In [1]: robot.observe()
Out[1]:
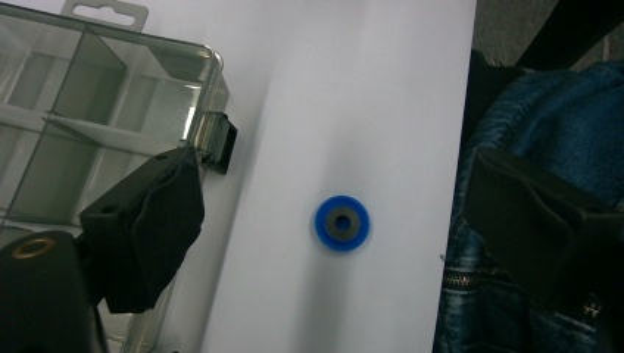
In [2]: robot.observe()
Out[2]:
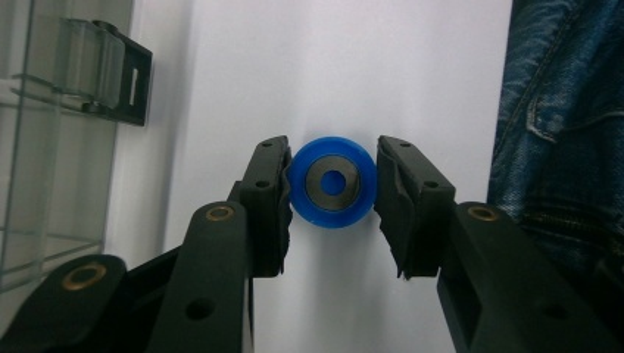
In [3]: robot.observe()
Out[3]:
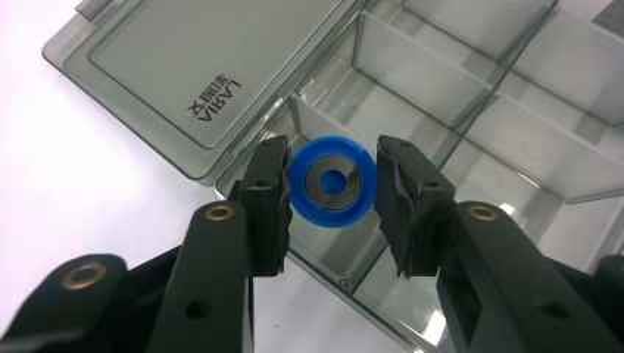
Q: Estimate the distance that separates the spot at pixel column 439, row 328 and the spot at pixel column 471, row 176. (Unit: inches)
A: ~2.9 inches
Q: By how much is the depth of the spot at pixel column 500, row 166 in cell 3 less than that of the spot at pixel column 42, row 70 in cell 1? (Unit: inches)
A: 1.2 inches
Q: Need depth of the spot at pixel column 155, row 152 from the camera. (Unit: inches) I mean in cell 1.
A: ~6.7 inches
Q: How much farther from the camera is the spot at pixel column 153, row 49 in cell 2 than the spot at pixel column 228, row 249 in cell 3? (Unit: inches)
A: 2.2 inches
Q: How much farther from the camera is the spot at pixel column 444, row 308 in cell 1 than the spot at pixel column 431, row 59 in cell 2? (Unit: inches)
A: 2.7 inches
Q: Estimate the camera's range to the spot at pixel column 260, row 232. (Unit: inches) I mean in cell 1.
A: ~6.8 inches
